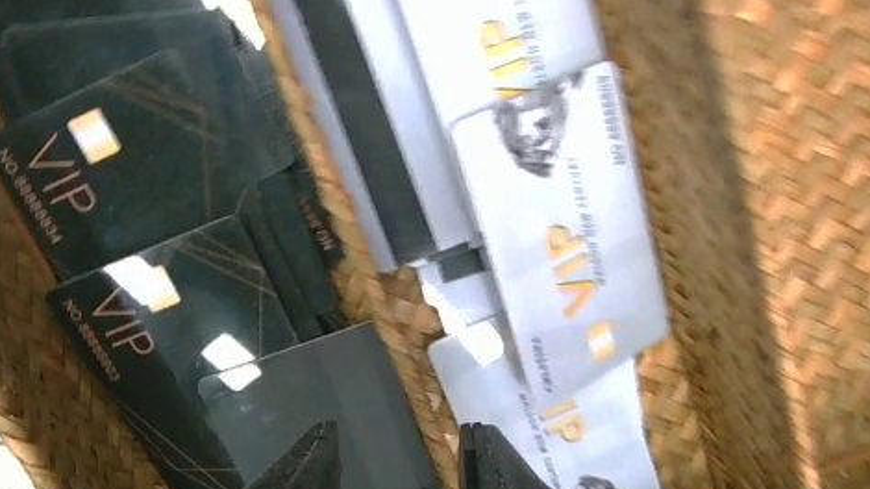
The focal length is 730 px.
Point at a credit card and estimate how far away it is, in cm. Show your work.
Pixel: (548, 163)
Edges: (531, 93), (611, 369)
Size in pixels = sqrt((611 - 531)^2 + (369 - 93)^2) = 287 px
Real size ≈ 8.1 cm
Depth = focal length * real size / size in pixels = 730 * 8.1 / 287 = 20.6 cm
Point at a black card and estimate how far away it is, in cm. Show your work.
Pixel: (187, 310)
Edges: (121, 405), (278, 304)
Size in pixels = sqrt((278 - 121)^2 + (405 - 304)^2) = 187 px
Real size ≈ 5.1 cm
Depth = focal length * real size / size in pixels = 730 * 5.1 / 187 = 19.9 cm
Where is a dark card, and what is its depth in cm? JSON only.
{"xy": [339, 376], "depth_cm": 20.4}
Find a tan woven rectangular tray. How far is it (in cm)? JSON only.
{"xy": [817, 50], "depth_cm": 20.3}
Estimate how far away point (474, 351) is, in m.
0.206
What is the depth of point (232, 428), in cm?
20.4
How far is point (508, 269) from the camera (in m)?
0.193
